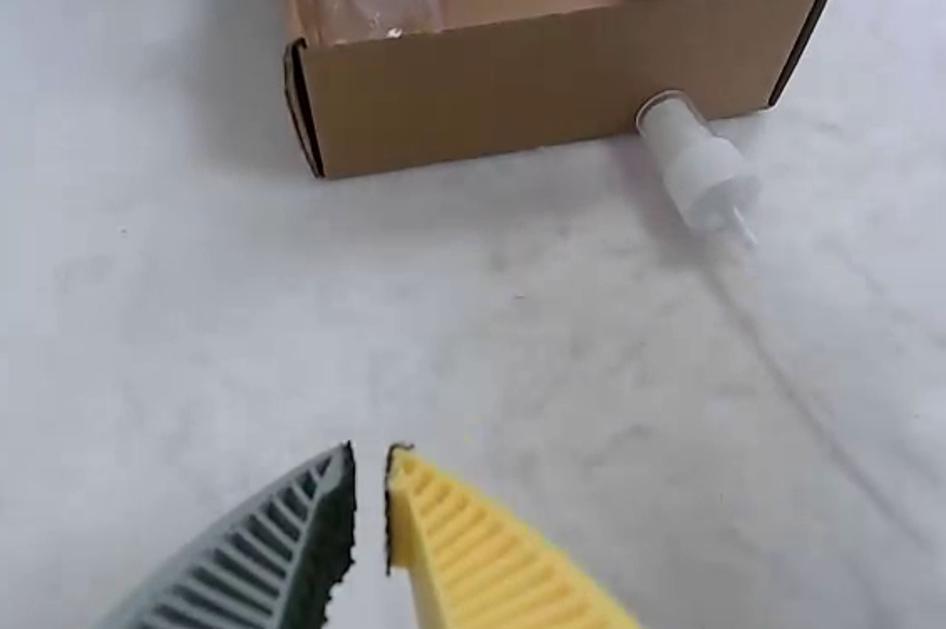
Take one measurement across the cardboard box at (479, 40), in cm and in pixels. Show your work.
True size ≈ 15.8 cm
Opposite edges: (288, 40), (807, 40)
Apparent size = 807 - 288 = 519 px
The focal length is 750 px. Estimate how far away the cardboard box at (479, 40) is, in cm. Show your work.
Distance from the camera = focal length × true size / apparent size = 750 × 15.8 / 519 = 22.8 cm
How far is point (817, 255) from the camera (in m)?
0.22
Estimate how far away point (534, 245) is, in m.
0.23
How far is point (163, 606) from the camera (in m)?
0.09
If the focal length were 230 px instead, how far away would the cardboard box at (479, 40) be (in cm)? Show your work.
Distance from the camera = focal length × true size / apparent size = 230 × 15.8 / 519 = 7.0 cm
